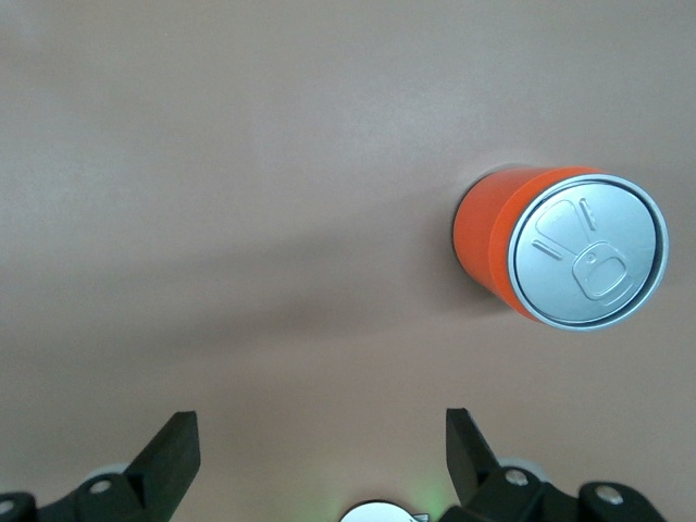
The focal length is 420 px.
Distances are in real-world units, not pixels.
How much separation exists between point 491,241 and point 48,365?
70.2 cm

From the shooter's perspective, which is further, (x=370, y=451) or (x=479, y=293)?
(x=370, y=451)

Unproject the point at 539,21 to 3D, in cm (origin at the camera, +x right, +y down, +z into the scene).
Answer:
(25.6, -32.7, 56.4)

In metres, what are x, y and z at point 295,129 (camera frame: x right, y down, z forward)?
(-0.079, -0.188, 0.596)

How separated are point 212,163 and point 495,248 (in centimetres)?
40.7

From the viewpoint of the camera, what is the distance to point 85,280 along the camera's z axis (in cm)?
64.3

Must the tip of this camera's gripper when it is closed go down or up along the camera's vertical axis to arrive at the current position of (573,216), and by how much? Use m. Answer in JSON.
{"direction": "up", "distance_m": 0.106}

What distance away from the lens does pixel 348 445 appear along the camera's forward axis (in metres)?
0.701

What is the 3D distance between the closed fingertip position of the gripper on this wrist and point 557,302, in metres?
0.359

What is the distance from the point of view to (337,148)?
23.66 inches

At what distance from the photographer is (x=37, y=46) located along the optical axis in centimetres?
57.3

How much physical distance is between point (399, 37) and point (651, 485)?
833mm

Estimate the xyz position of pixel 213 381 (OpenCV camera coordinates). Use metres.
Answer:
(-0.222, 0.192, 0.678)

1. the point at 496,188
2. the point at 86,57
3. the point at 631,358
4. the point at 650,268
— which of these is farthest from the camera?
the point at 631,358

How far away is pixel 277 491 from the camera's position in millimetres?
721

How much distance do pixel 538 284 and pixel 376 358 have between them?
12.07 inches

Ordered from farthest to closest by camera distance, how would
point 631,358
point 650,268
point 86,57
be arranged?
1. point 631,358
2. point 86,57
3. point 650,268

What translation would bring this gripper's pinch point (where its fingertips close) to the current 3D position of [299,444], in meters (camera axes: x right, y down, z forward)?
(-0.075, 0.244, 0.537)

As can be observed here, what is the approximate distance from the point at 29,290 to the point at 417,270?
23.58 inches

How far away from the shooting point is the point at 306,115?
1.941 feet

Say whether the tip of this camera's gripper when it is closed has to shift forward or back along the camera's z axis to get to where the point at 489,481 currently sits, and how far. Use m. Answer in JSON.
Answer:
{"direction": "back", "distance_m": 0.057}

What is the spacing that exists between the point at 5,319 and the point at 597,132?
3.075 feet

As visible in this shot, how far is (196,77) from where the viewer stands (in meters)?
0.581

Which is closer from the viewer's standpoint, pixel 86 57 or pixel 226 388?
pixel 86 57

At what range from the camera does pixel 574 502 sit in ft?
0.330

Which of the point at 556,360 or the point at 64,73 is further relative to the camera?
the point at 556,360

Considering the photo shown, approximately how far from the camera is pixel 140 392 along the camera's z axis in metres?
0.683
